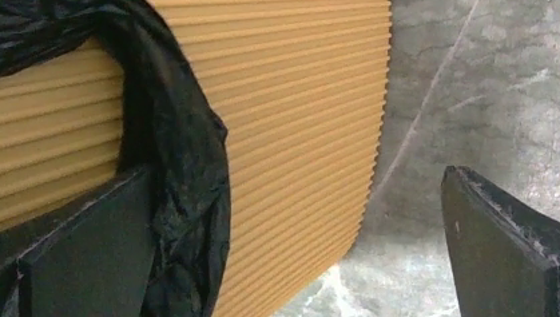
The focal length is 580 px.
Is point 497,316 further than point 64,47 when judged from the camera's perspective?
No

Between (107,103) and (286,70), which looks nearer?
(107,103)

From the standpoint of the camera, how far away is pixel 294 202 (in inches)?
8.76

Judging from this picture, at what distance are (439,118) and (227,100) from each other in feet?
0.375

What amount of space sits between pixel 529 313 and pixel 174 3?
121mm

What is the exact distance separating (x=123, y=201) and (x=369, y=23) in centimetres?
15.3

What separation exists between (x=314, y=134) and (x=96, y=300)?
12.6cm

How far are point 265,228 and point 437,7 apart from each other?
0.392 ft

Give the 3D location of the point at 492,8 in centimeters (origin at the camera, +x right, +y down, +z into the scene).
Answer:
(8.6, -6.1, 22.5)

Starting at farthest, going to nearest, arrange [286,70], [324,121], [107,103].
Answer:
1. [324,121]
2. [286,70]
3. [107,103]

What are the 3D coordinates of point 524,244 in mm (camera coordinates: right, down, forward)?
(38, 13, 89)

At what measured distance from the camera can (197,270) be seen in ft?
0.521

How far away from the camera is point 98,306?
0.371ft

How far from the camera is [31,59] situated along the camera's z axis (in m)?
0.126

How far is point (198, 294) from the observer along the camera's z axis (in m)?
0.160

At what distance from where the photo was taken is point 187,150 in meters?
0.147

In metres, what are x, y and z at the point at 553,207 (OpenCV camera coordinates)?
(0.111, 0.020, 0.230)

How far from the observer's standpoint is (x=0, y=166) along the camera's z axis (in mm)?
125

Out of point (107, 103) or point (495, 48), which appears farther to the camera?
point (495, 48)

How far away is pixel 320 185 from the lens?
0.773ft

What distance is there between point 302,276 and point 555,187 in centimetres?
10.9

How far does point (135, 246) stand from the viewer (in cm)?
13.3

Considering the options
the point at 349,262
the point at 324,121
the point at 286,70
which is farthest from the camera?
the point at 349,262
